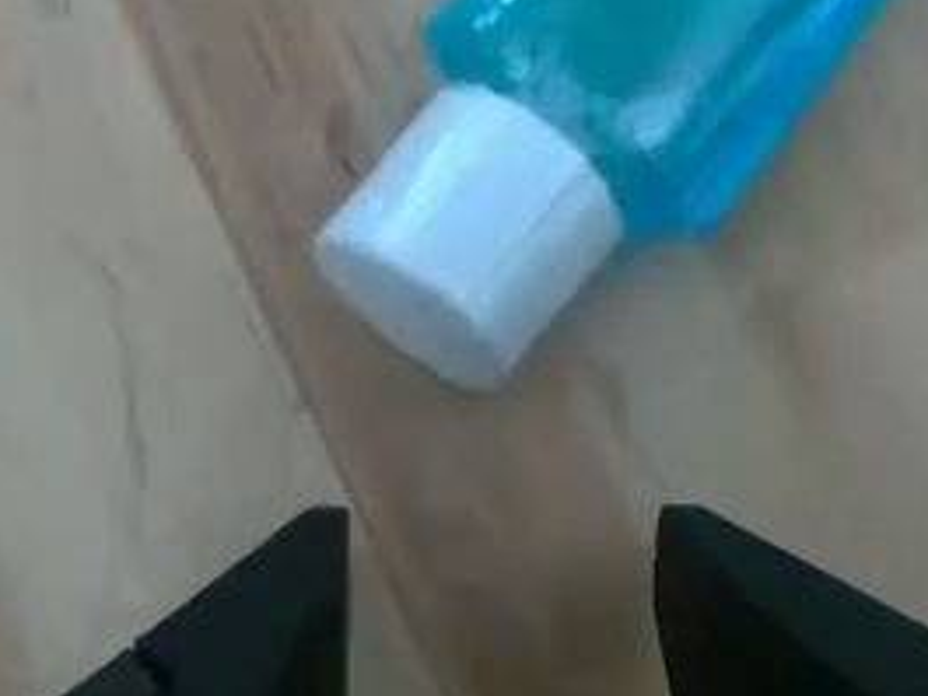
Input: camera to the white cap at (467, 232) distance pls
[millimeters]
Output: Looks like 99 mm.
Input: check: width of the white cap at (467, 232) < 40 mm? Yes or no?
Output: Yes.
